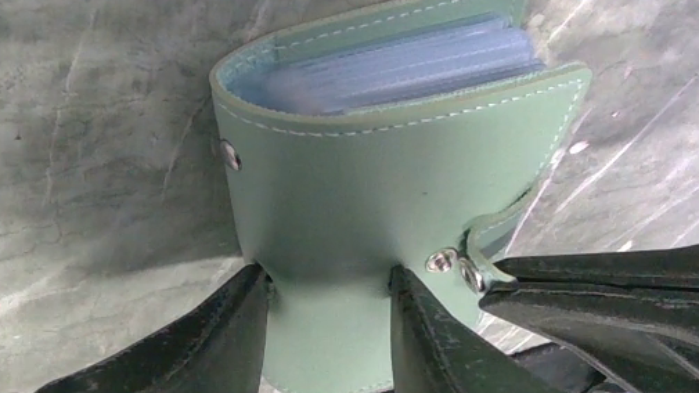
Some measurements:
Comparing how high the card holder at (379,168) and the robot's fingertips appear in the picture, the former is higher.
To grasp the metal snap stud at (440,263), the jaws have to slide right.
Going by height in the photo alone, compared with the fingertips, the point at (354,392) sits lower.
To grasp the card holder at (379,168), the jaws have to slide right.
